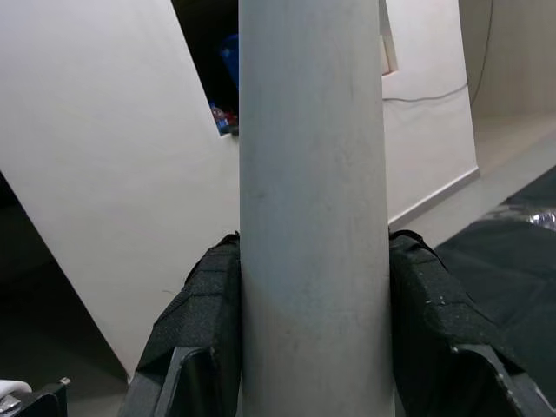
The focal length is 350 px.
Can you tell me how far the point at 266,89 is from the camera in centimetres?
7.5

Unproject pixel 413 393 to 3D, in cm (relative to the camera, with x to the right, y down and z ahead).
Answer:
(2.6, 3.7, 6.9)

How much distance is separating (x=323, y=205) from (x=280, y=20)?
0.127ft

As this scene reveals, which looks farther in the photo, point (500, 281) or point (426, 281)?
point (500, 281)

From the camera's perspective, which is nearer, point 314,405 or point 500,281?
point 314,405

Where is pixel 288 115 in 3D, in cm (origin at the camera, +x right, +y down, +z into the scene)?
(0.2, -1.8, 7.2)

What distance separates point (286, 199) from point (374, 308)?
0.031m

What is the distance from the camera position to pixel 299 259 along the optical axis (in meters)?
0.074

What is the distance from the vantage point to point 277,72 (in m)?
0.073

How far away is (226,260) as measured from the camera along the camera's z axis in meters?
0.079

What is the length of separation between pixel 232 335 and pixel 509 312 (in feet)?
1.270

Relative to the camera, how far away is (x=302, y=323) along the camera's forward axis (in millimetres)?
73

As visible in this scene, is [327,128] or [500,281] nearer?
[327,128]

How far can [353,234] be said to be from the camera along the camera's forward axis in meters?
0.074

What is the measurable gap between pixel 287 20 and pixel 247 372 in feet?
0.251

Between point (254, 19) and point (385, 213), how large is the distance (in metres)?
0.052

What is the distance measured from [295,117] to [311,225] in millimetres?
22

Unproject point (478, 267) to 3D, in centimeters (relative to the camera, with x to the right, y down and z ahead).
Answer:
(24.8, 7.8, 44.0)

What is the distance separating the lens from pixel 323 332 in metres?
0.073

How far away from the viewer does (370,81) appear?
0.075 metres

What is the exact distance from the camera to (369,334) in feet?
0.248
